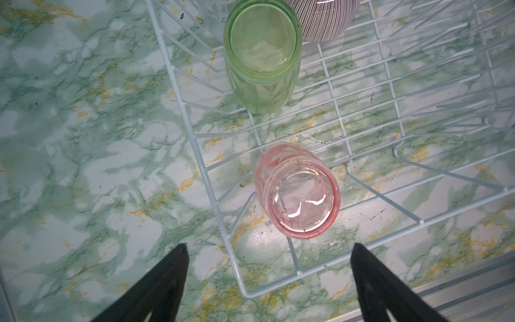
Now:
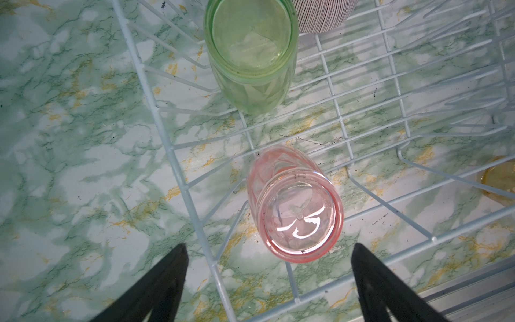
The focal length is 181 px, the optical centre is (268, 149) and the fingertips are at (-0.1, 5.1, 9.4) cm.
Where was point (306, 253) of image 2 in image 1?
[308, 231]
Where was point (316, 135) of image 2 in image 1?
[317, 134]
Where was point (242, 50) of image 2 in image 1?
[252, 56]
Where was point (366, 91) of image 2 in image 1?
[364, 94]
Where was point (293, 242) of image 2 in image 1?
[296, 223]
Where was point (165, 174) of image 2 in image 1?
[179, 168]
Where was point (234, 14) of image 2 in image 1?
[247, 25]
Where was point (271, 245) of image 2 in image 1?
[278, 223]
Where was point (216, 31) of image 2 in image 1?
[233, 39]
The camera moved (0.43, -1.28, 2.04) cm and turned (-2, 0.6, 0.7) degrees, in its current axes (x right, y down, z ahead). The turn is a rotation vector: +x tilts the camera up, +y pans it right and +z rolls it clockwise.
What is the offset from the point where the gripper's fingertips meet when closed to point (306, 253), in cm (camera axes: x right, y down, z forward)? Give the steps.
In image 1: (308, 231)
Lens distortion: small
With the camera's turn undone = (308, 231) rotated by (2, -0.6, -0.7) degrees = (306, 223)
Shift in y = 223 - 253 = -30 px
Pixels from centre = 223 - 149 = 74 px
Depth = (focal length * move down - pixels from centre * move ahead) / shift = (181 * (-1.28) - 74 * 2.04) / (-30) = (-231.68 - 150.96) / (-30) = -382.64 / (-30) = 12.8 cm
Right of the camera ≈ 2.7 cm
Down from the camera ≈ 6.9 cm
From the fingertips = (right, down, depth) - fingertips = (2.7, 6.9, 12.8) - (-0.1, 5.1, 9.4) = (2.8, 1.8, 3.4) cm
Between the fingers? no
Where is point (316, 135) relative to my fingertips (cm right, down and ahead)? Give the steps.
In image 1: (317, 134)
Lens distortion: small
With the camera's turn undone = (317, 134) rotated by (2, -0.6, -0.7) degrees = (315, 127)
Shift in y = 127 - 135 = -8 px, too small to triangulate
Depth ≈ 24.2 cm
Right of the camera ≈ 6.3 cm
Down from the camera ≈ -1.6 cm
From the fingertips = (right, down, depth) - fingertips = (6.3, -1.6, 24.2) - (-0.1, 5.1, 9.4) = (6.4, -6.7, 14.8) cm
Between the fingers? no
